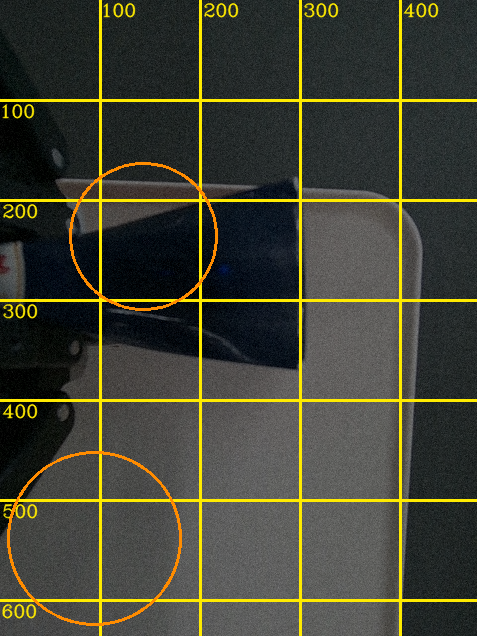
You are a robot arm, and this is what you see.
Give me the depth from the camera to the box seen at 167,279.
Along the camera's viewing axis, the box seen at 167,279 is 88 millimetres out.
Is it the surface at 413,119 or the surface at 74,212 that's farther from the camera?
Out of the surface at 413,119 and the surface at 74,212, the one further from the camera is the surface at 413,119.
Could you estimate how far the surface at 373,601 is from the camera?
The surface at 373,601 has a depth from the camera of 207 millimetres.
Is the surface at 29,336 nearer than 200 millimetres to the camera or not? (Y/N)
Y
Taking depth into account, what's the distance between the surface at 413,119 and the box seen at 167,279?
Measured in 3D, the distance from the surface at 413,119 to the box seen at 167,279 is 201 millimetres.
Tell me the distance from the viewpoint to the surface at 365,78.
The z-distance from the camera to the surface at 365,78 is 218 millimetres.
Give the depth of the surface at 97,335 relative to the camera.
As far as I can tell, the surface at 97,335 is 98 millimetres from the camera.
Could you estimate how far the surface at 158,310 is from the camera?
Looking through the camera, the surface at 158,310 is about 90 millimetres away.
